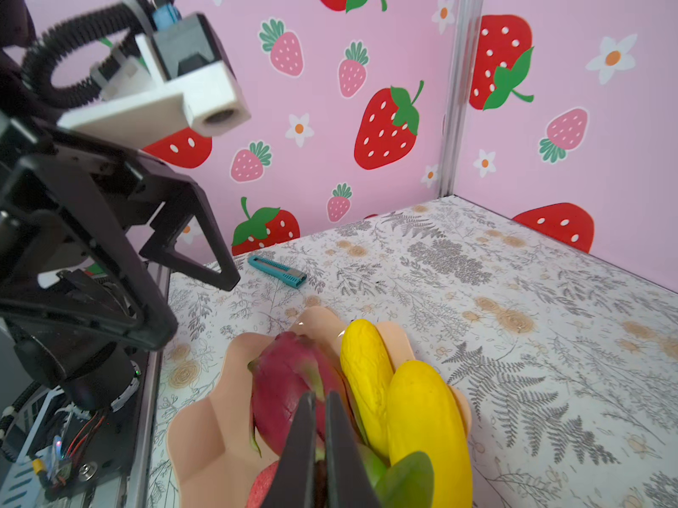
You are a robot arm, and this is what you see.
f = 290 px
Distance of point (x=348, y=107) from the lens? 24.6in.
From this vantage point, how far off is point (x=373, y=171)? 28.5in.
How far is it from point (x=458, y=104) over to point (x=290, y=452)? 31.9in.
